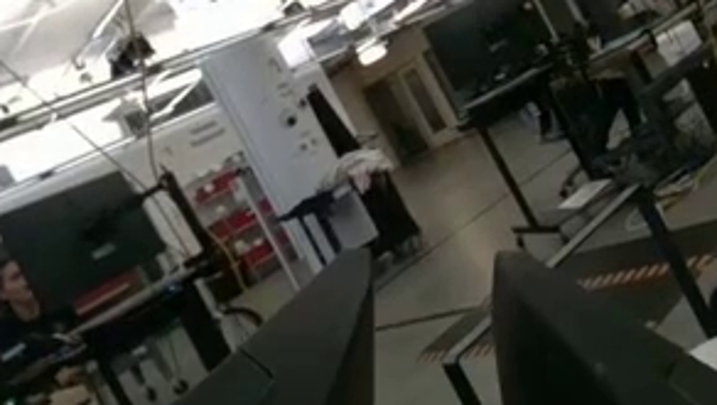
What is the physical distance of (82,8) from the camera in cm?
462.3

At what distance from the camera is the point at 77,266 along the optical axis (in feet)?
10.261

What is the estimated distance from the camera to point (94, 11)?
469.0cm

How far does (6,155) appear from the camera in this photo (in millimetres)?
4764

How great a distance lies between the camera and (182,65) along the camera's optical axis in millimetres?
4721

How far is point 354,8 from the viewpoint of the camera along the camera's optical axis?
198.52 inches

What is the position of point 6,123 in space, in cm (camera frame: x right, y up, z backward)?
(-210.0, 47.2, -470.9)

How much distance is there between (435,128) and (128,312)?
3.049 m

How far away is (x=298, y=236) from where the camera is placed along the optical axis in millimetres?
4972

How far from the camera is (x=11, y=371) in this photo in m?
3.231

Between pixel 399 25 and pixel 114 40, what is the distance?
1846mm

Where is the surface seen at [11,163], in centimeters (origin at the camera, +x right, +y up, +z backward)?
(-209.3, 24.1, -477.8)

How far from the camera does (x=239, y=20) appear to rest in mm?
4712

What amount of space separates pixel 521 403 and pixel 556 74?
3830mm

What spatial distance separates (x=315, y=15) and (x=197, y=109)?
938 millimetres

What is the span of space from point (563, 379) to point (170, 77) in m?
4.906

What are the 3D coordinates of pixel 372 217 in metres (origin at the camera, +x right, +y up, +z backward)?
(0.080, -0.082, -4.833)
